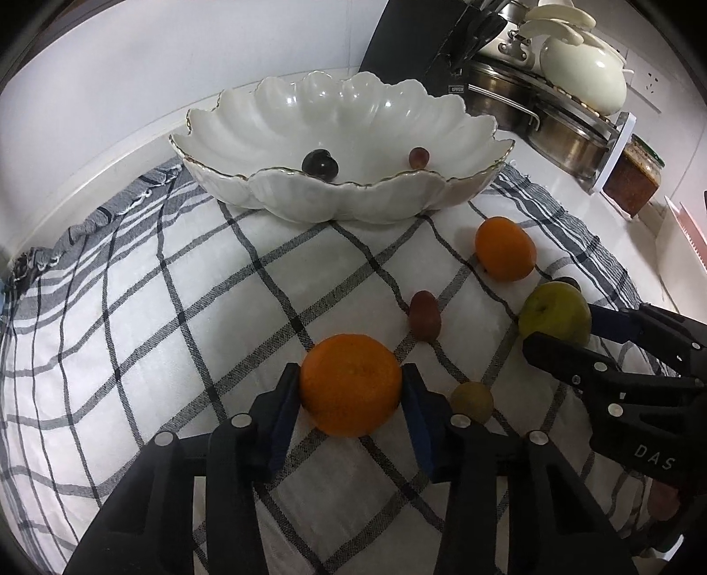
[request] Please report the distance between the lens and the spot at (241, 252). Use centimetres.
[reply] 17.3 centimetres
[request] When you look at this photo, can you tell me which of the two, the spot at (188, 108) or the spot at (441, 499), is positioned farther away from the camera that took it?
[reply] The spot at (188, 108)
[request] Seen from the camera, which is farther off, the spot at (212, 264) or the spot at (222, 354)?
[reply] The spot at (212, 264)
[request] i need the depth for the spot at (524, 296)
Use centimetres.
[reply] 16.4 centimetres
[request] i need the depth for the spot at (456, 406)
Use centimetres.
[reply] 11.3 centimetres
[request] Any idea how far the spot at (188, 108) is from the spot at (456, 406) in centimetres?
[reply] 39.5 centimetres
